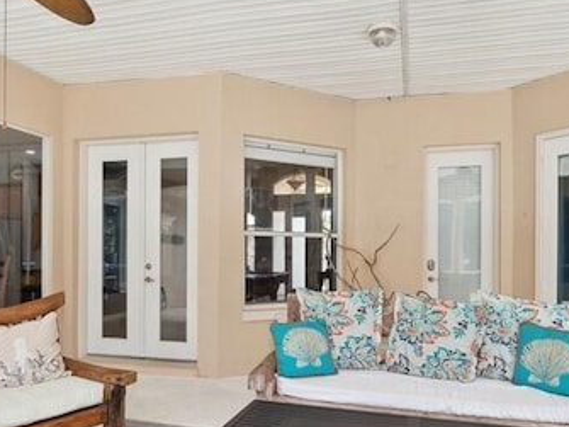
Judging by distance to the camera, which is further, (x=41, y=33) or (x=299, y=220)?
(x=299, y=220)

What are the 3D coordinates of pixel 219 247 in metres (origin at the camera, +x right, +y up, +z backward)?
(-0.61, -0.34, -4.43)

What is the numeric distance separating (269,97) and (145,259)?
6.63 ft

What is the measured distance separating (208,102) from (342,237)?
1.98 m

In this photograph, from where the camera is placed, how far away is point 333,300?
2.94 metres

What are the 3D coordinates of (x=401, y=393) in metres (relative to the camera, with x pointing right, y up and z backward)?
(0.60, -0.92, -2.33)

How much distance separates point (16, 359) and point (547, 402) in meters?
2.69

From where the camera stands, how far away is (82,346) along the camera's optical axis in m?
4.67

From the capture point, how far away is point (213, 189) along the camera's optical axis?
447 centimetres

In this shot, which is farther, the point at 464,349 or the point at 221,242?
the point at 221,242

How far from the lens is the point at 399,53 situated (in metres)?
4.11

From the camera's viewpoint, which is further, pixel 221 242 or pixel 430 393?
pixel 221 242

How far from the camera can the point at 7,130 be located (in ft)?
14.0

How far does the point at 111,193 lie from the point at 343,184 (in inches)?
96.6

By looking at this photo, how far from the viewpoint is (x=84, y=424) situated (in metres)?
2.26

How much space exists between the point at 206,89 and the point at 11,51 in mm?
1640

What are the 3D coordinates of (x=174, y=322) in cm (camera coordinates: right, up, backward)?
(-111, -110, -461)

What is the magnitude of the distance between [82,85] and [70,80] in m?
0.12

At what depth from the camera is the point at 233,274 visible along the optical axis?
448 cm

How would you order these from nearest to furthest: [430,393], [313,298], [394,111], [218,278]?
[430,393] → [313,298] → [218,278] → [394,111]

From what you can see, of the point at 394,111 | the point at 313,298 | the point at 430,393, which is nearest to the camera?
the point at 430,393

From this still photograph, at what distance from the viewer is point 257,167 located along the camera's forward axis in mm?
4811

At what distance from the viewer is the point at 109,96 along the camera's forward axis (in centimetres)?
478
